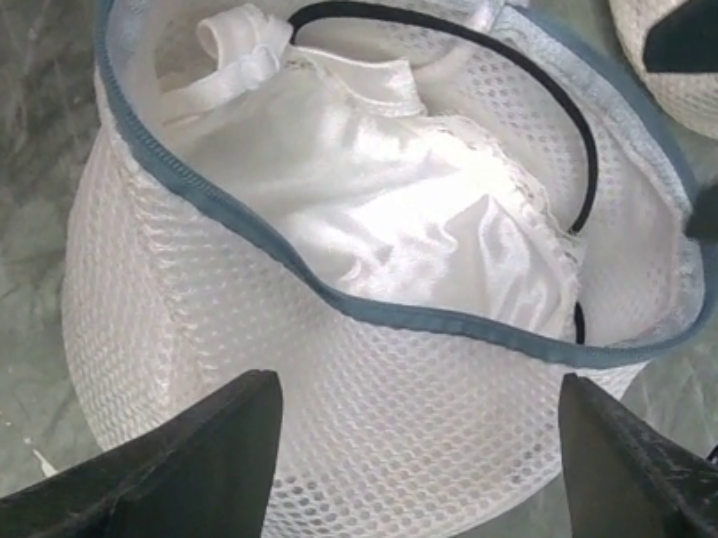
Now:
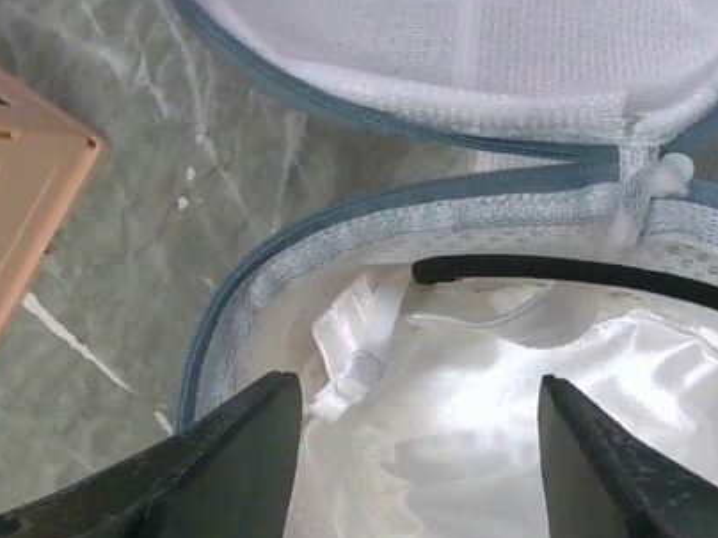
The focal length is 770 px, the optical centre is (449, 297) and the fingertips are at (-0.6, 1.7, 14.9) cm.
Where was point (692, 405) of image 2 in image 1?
[454, 225]
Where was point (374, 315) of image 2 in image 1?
[271, 33]
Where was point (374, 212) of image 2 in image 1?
out of view
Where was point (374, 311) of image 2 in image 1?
[267, 31]
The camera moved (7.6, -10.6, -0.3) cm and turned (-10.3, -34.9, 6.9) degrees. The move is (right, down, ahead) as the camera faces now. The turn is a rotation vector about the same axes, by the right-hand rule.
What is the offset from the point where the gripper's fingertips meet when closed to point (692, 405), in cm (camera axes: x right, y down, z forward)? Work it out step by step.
Match in image 1: (454, 225)
Lens distortion: small
Without the rotation = (454, 225) rotated by (10.3, 34.9, -6.9) degrees = (983, 9)
Parallax in y = 9 − 405 = -396 px
Pixels from centre = 9 − 297 = -288 px
Depth = (focal length × move down − pixels from centre × move ahead) ÷ parallax = (770 × (-10.6) − (-288) × (-0.3)) ÷ (-396) = (-8162 − 86.4) ÷ (-396) = -8248.4 ÷ (-396) = 20.8 cm
Right of the camera = (x − centre x) × depth ÷ focal length = (692 − 449) × 20.8 ÷ 770 = 6.6 cm
Down from the camera = (y − centre y) × depth ÷ focal length = (405 − 297) × 20.8 ÷ 770 = 2.9 cm
Offset = (right, down, depth) − fingertips = (6.6, 2.9, 20.8) − (-0.6, 1.7, 14.9) = (7.2, 1.2, 5.9) cm
Is that point where the fingertips would close? no
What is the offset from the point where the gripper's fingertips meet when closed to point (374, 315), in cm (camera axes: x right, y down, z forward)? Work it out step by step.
Match in image 1: (271, 33)
Lens distortion: small
Without the rotation = (271, 33) rotated by (10.3, 34.9, -6.9) degrees = (718, -155)
Parallax in y = -155 − 315 = -470 px
Pixels from centre = -155 − 297 = -452 px
Depth = (focal length × move down − pixels from centre × move ahead) ÷ parallax = (770 × (-10.6) − (-452) × (-0.3)) ÷ (-470) = (-8162 − 135.6) ÷ (-470) = -8297.6 ÷ (-470) = 17.7 cm
Right of the camera = (x − centre x) × depth ÷ focal length = (374 − 449) × 17.7 ÷ 770 = -1.7 cm
Down from the camera = (y − centre y) × depth ÷ focal length = (315 − 297) × 17.7 ÷ 770 = 0.4 cm
Offset = (right, down, depth) − fingertips = (-1.7, 0.4, 17.7) − (-0.6, 1.7, 14.9) = (-1.1, -1.3, 2.8) cm
Is that point where the fingertips would close? no
